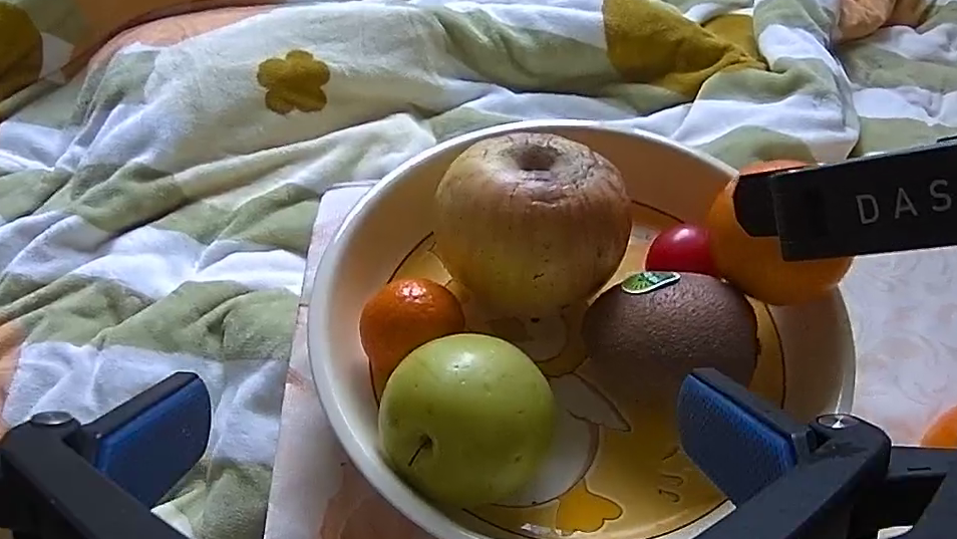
Query: Does the green apple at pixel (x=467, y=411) span more than 0.03 m in width?
Result: Yes.
Query: To reach the green apple, which way would the bowl at pixel (x=618, y=492) need to slide across the image, right or left?
Result: Left.
Query: Relative to the red tomato at pixel (x=684, y=248), which way is the green apple in the photo: right or left?
Result: Left.
Query: If the robot picked up the green apple and carried it over to the red tomato at pixel (x=684, y=248), would it move up or down in the image?
Result: Up.
Query: What vertical direction in the picture is the red tomato at pixel (x=684, y=248) from the bowl at pixel (x=618, y=492), up or down?
Result: Up.
